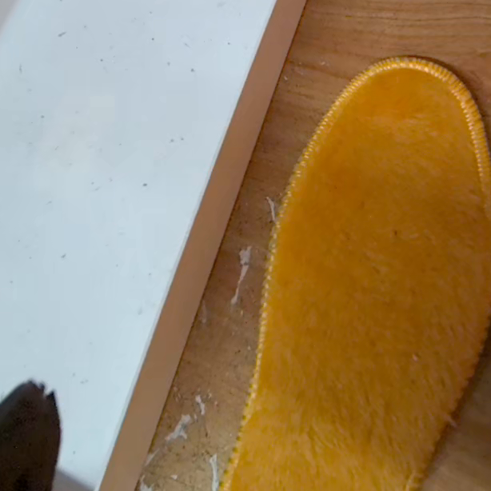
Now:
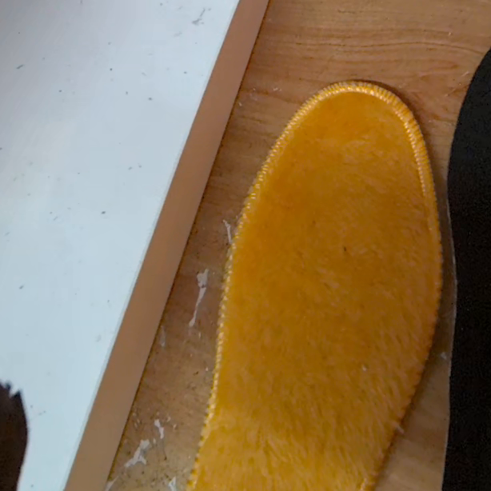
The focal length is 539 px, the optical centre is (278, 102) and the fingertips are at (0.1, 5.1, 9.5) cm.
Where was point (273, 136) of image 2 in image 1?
[320, 112]
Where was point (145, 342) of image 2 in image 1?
[187, 317]
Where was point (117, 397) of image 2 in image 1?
[159, 373]
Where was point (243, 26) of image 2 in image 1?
out of view
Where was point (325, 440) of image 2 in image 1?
[372, 428]
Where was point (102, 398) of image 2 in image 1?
[145, 374]
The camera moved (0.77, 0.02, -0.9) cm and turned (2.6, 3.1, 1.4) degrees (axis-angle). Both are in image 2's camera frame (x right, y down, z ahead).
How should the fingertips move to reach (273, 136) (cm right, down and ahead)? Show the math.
Same point in image 1: (320, 112)
Lens distortion: small
Without the rotation = (320, 112) rotated by (-2.6, -3.1, -1.4) degrees = (291, 136)
Shift in x = 291 − 273 = 18 px
Pixels from centre = 291 − 278 = 13 px
Depth = (focal length × move right − pixels from centre × move ahead) ÷ shift = (539 × 0.77 − 13 × (-0.9)) ÷ 18 = (415.03 − (-11.7)) ÷ 18 = 426.73 ÷ 18 = 23.7 cm
Right of the camera = (x − centre x) × depth ÷ focal length = (273 − 278) × 23.7 ÷ 539 = -0.2 cm
Down from the camera = (y − centre y) × depth ÷ focal length = (136 − 102) × 23.7 ÷ 539 = 1.5 cm
From the fingertips = (right, down, depth) − fingertips = (-0.2, 1.5, 23.7) − (0.1, 5.1, 9.5) = (-0.3, -3.6, 14.2) cm
Is that point where the fingertips would close? no
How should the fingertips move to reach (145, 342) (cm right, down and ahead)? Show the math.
Same point in image 1: (187, 317)
Lens distortion: small
Without the rotation = (187, 317) rotated by (-2.6, -3.1, -1.4) degrees = (160, 351)
Shift in x = 160 − 145 = 15 px
Pixels from centre = 160 − 278 = -118 px
Depth = (focal length × move right − pixels from centre × move ahead) ÷ shift = (539 × 0.77 − (-118) × (-0.9)) ÷ 15 = (415.03 − 106.2) ÷ 15 = 308.83 ÷ 15 = 20.6 cm
Right of the camera ≈ -5.1 cm
Down from the camera ≈ 8.6 cm
From the fingertips = (right, down, depth) − fingertips = (-5.1, 8.6, 20.6) − (0.1, 5.1, 9.5) = (-5.2, 3.5, 11.1) cm
Is that point where the fingertips would close? no
